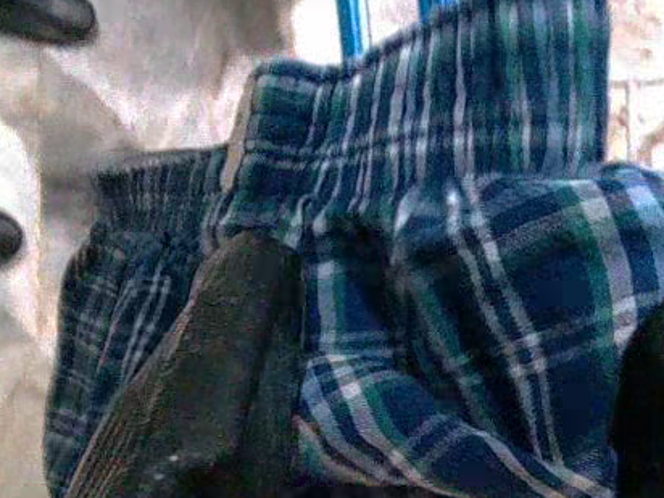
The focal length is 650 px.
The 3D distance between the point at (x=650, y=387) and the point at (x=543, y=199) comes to 2 cm.
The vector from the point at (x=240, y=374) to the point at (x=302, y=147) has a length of 6 cm.
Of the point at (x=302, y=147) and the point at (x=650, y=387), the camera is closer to the point at (x=650, y=387).
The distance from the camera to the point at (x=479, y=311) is 7 cm.
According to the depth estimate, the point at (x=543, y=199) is 7 cm from the camera.
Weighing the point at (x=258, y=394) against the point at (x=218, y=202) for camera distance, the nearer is the point at (x=258, y=394).
